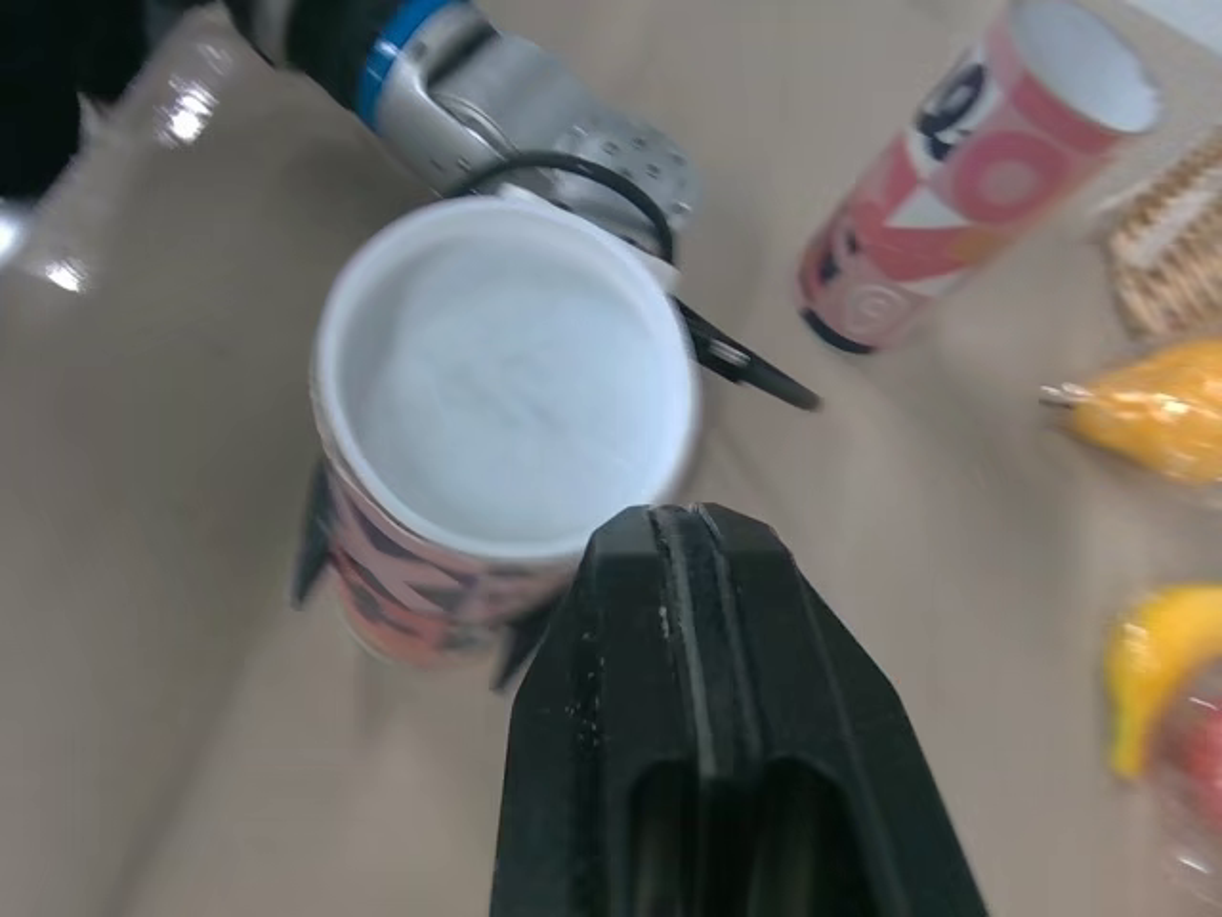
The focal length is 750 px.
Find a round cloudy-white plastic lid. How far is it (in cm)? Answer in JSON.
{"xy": [506, 381], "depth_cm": 14.1}
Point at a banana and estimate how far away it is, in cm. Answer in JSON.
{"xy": [1169, 640], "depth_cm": 32.3}
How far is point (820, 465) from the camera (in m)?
0.323
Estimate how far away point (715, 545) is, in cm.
7.6
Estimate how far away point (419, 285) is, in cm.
13.6
